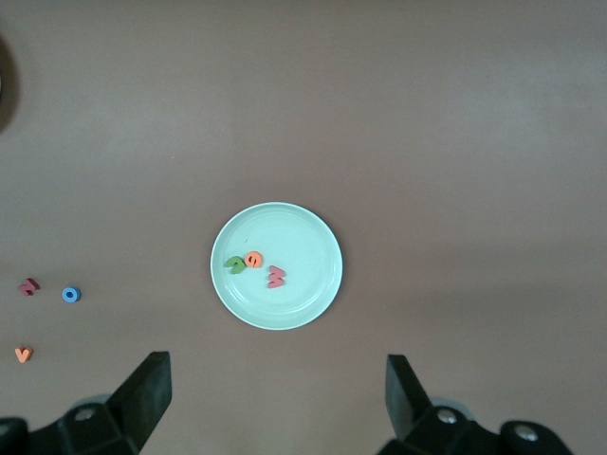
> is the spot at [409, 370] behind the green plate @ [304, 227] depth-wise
no
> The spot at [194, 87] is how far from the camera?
around 21.2 inches
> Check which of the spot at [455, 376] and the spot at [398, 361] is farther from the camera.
the spot at [455, 376]
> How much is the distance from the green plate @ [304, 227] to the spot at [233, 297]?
around 6.2 inches
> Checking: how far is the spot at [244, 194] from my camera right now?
around 22.1 inches
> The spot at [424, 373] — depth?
around 23.5 inches
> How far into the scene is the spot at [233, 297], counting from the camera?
around 22.7 inches
